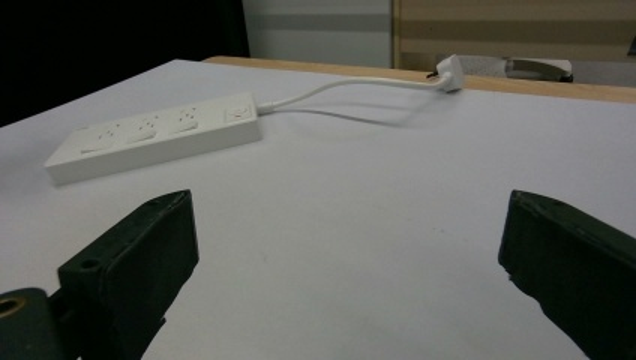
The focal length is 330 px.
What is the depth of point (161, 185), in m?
0.303
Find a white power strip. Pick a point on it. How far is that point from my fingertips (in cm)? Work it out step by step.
Where the fingertips would meet: at (343, 198), depth ≈ 11.2 cm
White power strip: at (131, 143), depth ≈ 32.8 cm
Forward = object depth − fingertip depth = 32.8 − 11.2 = 21.6 cm
Right of the fingertips ≈ -19.7 cm
Down from the fingertips ≈ -4.3 cm
Straight-line distance = √(forward² + right² + down²) = √(21.6² + (-19.7)² + (-4.3)²) = 29.5 cm
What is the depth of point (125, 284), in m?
0.064
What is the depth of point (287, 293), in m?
0.190
